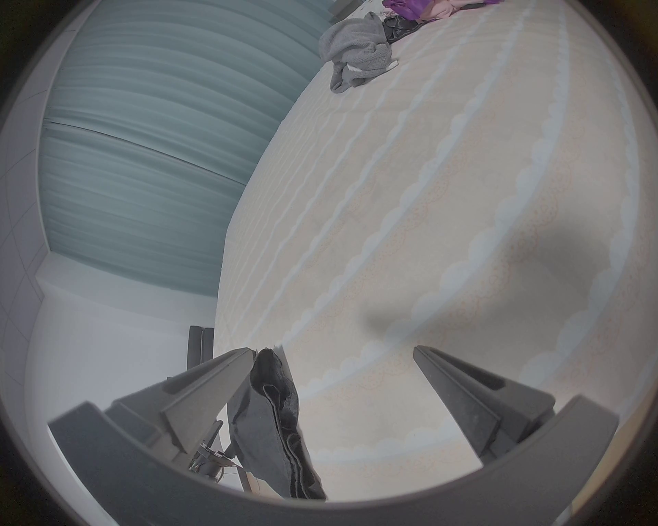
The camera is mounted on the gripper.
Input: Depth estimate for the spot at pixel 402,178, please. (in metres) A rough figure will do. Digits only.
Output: 0.15
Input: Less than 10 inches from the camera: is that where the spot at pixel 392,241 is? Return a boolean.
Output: True
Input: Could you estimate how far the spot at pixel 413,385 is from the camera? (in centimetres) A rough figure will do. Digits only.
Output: 10
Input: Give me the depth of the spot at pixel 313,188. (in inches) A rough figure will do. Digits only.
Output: 11
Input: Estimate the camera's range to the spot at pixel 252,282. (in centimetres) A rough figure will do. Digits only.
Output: 40
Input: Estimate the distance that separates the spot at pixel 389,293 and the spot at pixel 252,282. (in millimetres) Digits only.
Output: 354
